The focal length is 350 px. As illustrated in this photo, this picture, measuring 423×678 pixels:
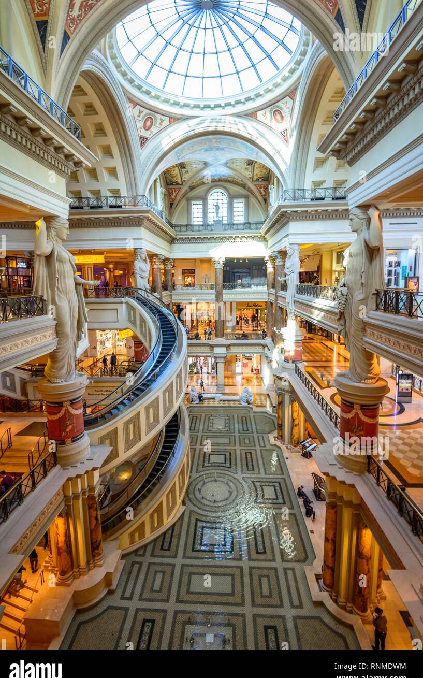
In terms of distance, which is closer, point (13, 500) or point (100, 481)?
point (13, 500)

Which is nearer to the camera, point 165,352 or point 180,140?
point 165,352

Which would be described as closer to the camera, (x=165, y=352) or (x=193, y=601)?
(x=193, y=601)

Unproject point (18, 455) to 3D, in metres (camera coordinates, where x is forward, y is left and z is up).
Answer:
(8.58, 4.68, -2.81)

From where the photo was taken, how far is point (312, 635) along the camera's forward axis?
630cm

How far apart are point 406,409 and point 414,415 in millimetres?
504

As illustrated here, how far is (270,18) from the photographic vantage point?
12.3m

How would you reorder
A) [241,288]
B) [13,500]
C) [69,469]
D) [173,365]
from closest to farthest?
[13,500], [69,469], [173,365], [241,288]

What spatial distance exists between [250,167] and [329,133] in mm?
14227

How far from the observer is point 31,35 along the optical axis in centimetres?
657

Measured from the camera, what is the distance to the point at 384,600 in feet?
22.4

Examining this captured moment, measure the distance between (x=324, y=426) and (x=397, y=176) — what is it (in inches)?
224

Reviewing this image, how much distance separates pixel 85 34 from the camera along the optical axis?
751 centimetres

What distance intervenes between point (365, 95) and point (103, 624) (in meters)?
10.0

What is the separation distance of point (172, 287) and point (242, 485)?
14181 millimetres

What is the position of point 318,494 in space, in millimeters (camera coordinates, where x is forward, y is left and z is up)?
(10299, -3088, -4490)

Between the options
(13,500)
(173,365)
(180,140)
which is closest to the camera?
(13,500)

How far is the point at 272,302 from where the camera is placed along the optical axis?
20.8 metres

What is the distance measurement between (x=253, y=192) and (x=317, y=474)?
1671 cm

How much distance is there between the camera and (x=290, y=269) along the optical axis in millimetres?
12900

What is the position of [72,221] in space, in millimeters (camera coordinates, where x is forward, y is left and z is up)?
(13671, 5393, 4572)

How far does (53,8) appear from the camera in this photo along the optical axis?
21.6ft

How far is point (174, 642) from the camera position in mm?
6227
